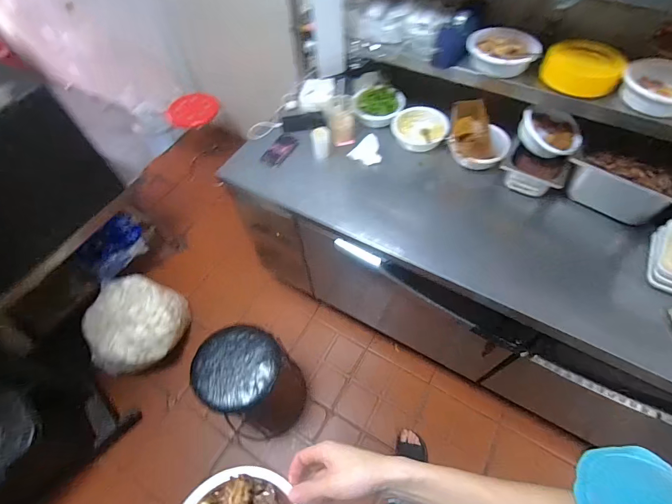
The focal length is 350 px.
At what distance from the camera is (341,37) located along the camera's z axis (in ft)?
3.29

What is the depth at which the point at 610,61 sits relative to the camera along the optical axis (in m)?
0.80

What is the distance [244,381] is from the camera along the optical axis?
3.581 feet

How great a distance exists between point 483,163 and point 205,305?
4.531ft

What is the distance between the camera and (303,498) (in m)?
0.41

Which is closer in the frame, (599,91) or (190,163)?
(599,91)

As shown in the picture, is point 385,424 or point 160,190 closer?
point 385,424

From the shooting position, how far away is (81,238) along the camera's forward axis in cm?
143.4

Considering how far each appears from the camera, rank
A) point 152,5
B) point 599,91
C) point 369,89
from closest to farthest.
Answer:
point 599,91
point 369,89
point 152,5

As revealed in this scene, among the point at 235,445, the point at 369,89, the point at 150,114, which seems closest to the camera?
the point at 369,89

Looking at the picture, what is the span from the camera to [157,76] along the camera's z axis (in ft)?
7.61

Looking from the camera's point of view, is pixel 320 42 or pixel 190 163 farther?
pixel 190 163

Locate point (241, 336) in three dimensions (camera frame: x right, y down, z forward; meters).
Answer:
(-0.309, 0.276, 1.159)

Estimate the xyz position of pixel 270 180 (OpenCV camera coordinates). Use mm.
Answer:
(-203, -221, 1088)

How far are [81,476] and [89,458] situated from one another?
0.06 metres

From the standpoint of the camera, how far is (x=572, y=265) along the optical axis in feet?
3.45

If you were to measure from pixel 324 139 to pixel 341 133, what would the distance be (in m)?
0.09

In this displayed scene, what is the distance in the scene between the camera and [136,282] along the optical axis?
1.57 meters

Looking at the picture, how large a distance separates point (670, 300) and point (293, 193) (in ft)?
3.29

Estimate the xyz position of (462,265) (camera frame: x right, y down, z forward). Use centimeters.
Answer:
(46.3, 5.1, 129.6)

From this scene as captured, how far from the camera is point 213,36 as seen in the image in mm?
2001

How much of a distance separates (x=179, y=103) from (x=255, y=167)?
1.15 meters

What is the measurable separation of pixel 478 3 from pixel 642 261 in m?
0.80
